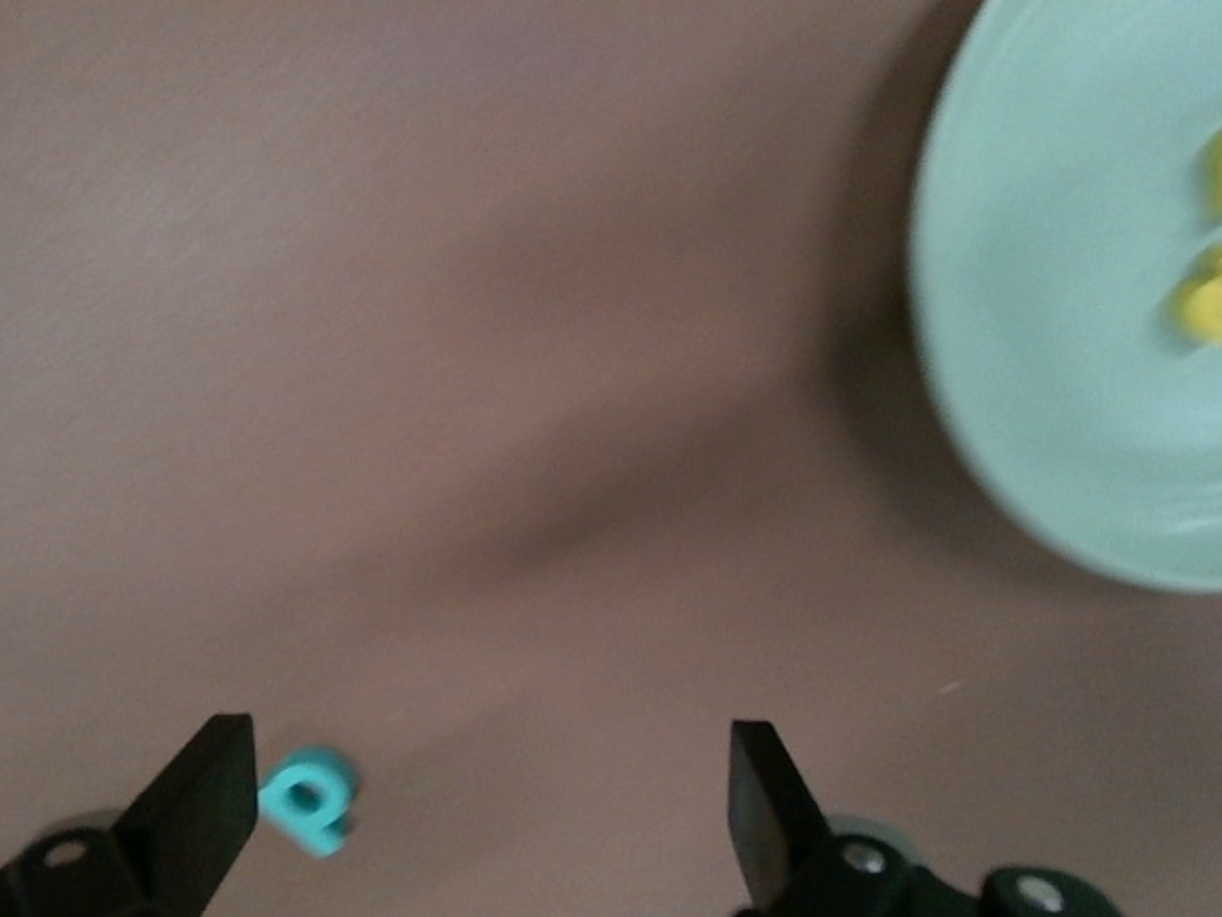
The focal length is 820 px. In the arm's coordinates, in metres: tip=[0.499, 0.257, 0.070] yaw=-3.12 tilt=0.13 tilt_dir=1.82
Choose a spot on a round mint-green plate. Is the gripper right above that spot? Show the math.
Round mint-green plate: pixel (1065, 218)
Spot straight below the gripper: (504, 584)
Error right in the image ~ 0.147 m
Error up in the image ~ 0.102 m
Image right, in the arm's axes = (cos(yaw), sin(yaw)) = (cos(-3.12), sin(-3.12)) = (-1.000, -0.022)
Image up, in the arm's axes = (-sin(yaw), cos(yaw)) = (0.022, -1.000)
Move = error right * image right + error up * image up = 0.147 * (-1.000, -0.022) + 0.102 * (0.022, -1.000) = (-0.145, -0.105) m
Target = tip + move = (0.499, 0.257) + (-0.145, -0.105) = (0.354, 0.152) m
Length of the move = sqrt((-0.145)**2 + (-0.105)**2) = 0.179 m
Lined up (within 0.02 m)? 0.179 >= 0.02, so no
